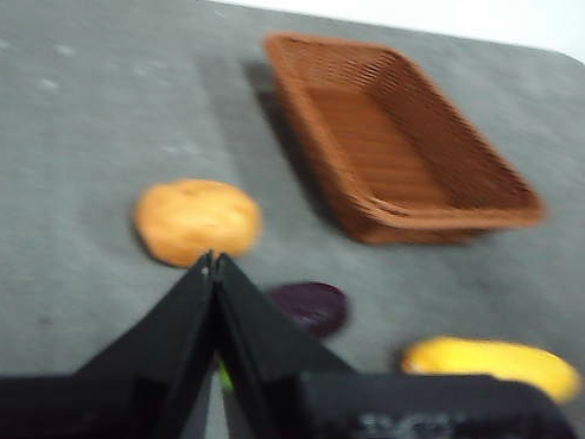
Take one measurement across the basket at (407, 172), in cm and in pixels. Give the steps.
Real span ≈ 28.5 cm
Edge pixels: (275, 34), (466, 239)
Apparent span = √((466 - 275)² + (239 - 34)²) = 280 px
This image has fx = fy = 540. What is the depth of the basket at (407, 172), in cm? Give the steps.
Distance = focal length × real span / apparent span = 540 × 28.5 / 280 = 55.0 cm
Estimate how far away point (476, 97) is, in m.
0.764
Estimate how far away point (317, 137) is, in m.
0.461
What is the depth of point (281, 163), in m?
0.521
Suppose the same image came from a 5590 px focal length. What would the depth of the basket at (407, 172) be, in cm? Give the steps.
Distance = focal length × real span / apparent span = 5590 × 28.5 / 280 = 569.0 cm
